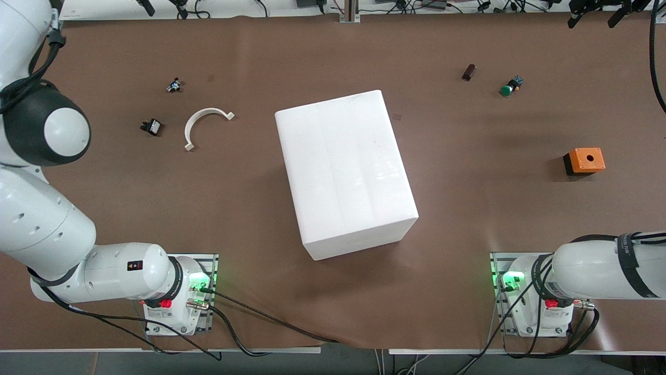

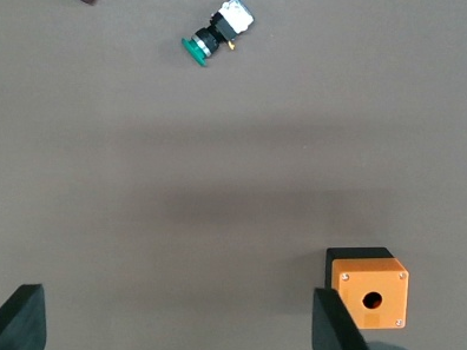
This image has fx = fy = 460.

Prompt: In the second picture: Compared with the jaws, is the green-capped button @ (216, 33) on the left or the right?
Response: Right

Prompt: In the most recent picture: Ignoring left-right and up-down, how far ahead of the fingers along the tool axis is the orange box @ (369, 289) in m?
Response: 0.323 meters

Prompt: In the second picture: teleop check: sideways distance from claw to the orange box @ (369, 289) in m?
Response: Right: 0.188 meters

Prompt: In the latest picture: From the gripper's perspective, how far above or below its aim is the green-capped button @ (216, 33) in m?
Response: Up: 0.126 meters

